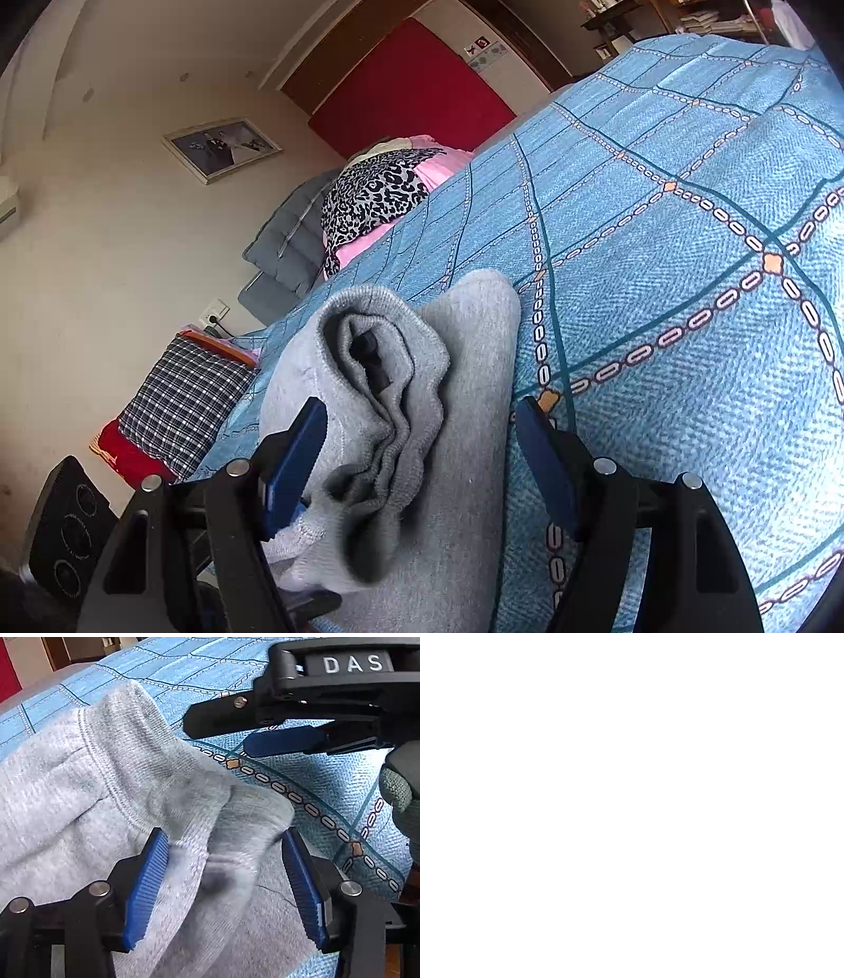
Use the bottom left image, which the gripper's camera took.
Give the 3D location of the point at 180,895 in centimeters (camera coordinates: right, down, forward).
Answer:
(-1.3, 3.7, 11.5)

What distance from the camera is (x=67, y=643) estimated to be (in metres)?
4.366

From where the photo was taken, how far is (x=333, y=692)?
79 millimetres

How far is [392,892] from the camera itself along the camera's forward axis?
157 mm

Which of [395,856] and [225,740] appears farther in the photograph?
[225,740]

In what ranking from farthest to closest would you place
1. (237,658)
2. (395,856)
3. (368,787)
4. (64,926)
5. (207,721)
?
(237,658), (368,787), (395,856), (207,721), (64,926)

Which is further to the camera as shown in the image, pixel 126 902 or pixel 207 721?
pixel 207 721

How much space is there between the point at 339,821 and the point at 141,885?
0.144 metres

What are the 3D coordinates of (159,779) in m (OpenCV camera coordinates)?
(-0.027, -0.015, 0.151)

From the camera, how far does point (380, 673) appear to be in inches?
2.60

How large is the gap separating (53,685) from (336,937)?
838mm

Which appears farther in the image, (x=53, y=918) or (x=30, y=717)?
(x=30, y=717)

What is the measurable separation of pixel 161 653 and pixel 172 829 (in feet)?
2.203

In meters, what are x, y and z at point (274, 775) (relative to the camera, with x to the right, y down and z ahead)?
(0.049, -0.024, 0.213)

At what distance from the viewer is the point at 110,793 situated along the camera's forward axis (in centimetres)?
14.4

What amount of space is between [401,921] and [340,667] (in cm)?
7.7

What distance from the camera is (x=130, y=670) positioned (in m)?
0.605

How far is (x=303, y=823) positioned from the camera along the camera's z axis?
0.601ft

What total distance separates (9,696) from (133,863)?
3647 mm

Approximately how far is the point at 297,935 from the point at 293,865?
0.175ft

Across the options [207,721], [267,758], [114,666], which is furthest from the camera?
[114,666]

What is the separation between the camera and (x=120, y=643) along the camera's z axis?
3.006 metres

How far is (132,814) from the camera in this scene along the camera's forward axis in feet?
0.472
